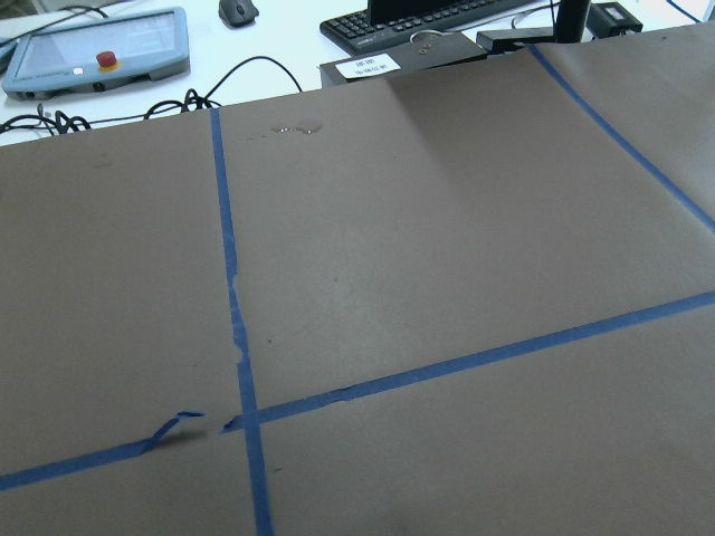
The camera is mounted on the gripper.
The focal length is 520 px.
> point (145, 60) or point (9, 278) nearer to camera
point (9, 278)
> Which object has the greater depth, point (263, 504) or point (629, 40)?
point (629, 40)
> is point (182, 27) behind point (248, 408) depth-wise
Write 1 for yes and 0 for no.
1
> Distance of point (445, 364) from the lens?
around 36.0 cm
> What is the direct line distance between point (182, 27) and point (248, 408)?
around 81.1 cm
